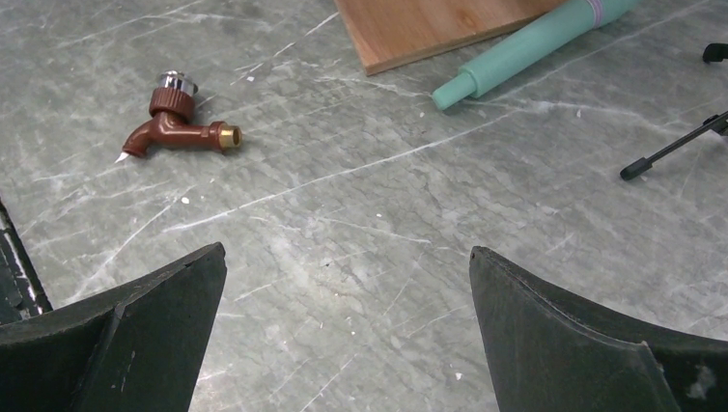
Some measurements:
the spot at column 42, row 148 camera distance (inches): 16.1
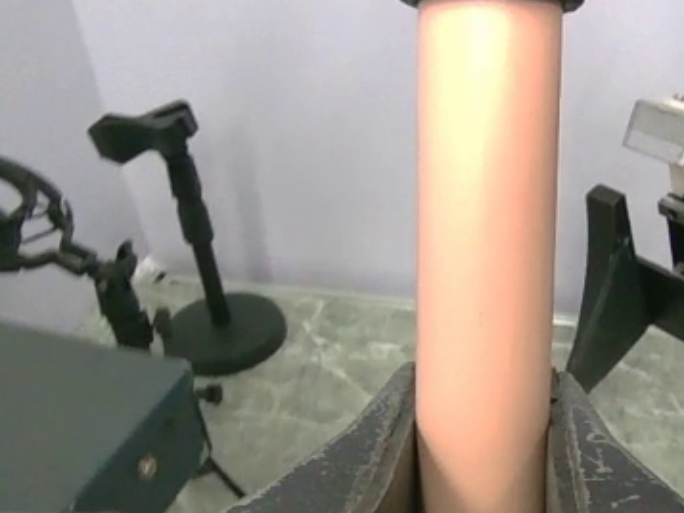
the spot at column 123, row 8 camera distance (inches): 31.8
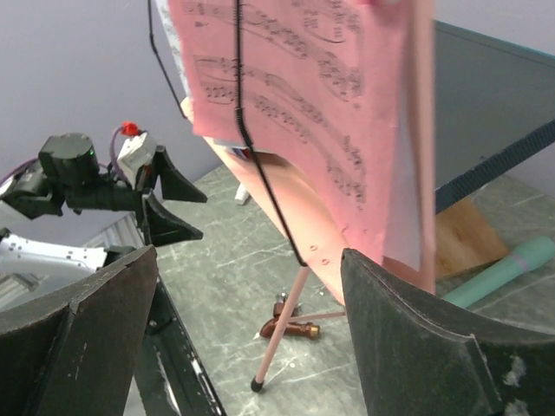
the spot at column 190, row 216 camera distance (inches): 38.0
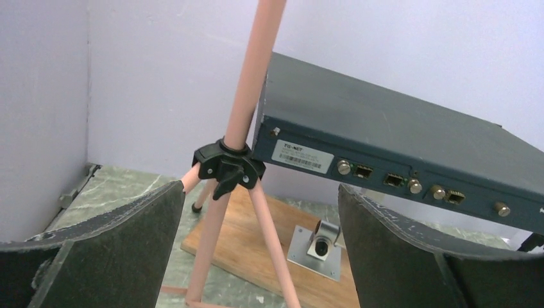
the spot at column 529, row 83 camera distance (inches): 23.6
